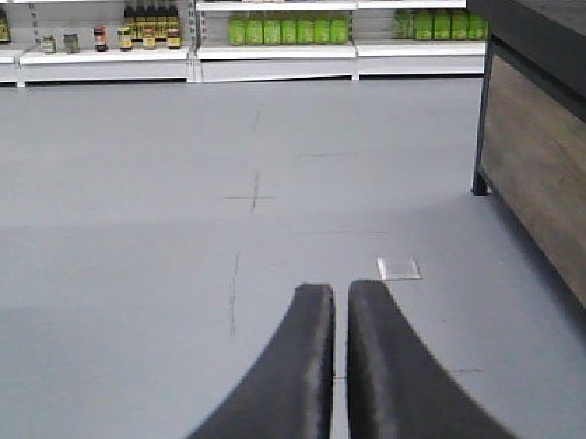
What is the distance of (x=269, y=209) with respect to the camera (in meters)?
2.452

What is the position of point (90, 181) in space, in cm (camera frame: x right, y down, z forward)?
(-77.8, -15.1, 272.3)

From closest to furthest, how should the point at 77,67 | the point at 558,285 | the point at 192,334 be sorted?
the point at 192,334 → the point at 558,285 → the point at 77,67

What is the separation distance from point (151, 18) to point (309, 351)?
4.139 m

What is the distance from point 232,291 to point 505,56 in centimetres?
107.2

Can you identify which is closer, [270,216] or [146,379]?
[146,379]

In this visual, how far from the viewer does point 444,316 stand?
182.5cm

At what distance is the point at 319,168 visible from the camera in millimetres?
2769

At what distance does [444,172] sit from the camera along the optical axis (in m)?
2.703

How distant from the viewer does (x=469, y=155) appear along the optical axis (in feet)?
9.346

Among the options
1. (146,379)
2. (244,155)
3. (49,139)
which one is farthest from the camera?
(49,139)

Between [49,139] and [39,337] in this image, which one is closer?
[39,337]

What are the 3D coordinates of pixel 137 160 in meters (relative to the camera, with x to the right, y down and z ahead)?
(-0.642, -0.249, 2.909)

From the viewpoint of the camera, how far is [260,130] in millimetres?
3200

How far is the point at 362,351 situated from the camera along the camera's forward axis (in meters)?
0.096

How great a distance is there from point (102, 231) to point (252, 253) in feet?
1.727

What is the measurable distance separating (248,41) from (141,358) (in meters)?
2.716

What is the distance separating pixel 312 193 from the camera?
8.410 feet

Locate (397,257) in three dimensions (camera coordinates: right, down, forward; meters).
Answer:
(0.318, 0.117, 2.111)

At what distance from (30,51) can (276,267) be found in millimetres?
2667

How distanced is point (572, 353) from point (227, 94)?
2529 millimetres

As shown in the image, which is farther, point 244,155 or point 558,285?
point 244,155

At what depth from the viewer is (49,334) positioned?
1.825 metres
